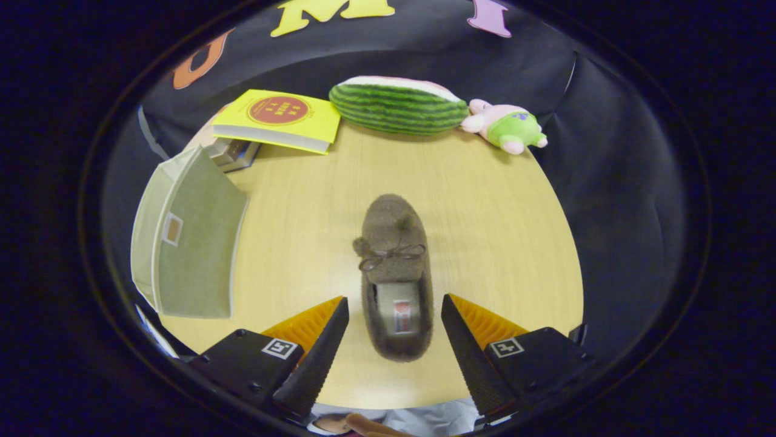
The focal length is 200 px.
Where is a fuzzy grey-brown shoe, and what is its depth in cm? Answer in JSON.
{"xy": [391, 244], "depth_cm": 21.2}
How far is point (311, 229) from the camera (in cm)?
28.4
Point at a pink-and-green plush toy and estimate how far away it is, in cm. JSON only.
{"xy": [505, 123], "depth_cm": 30.7}
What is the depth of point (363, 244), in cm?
21.9
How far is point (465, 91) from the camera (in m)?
0.493
